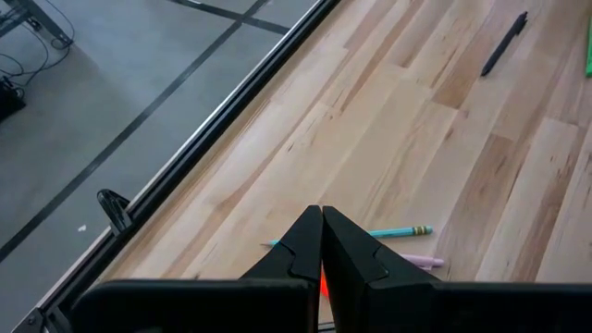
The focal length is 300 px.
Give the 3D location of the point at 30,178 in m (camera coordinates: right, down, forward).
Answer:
(-1.648, 0.060, 1.823)

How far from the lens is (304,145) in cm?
41.2

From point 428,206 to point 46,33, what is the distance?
3627 mm

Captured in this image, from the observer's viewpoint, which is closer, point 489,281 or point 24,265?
point 489,281

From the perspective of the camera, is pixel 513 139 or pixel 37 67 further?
pixel 37 67

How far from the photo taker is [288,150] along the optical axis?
1.357 feet

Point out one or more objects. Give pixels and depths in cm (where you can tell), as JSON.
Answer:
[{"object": "teal pencil", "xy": [400, 230], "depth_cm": 32.7}, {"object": "pink pencil", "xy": [421, 262]}]

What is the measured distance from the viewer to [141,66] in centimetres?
218.6

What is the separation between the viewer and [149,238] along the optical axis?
0.388 m

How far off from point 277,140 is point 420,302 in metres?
0.392

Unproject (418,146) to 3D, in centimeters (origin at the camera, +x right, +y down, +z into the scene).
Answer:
(15.2, -2.8, 37.7)

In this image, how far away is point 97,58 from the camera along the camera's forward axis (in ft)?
7.706

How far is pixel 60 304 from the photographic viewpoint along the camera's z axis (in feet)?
1.151

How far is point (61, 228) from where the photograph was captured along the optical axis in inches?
62.32

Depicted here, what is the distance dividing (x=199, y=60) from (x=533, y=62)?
6.707 feet

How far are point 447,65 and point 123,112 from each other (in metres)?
2.071

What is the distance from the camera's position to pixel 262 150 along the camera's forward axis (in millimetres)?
422

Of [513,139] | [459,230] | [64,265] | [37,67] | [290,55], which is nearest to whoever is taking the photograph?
[459,230]
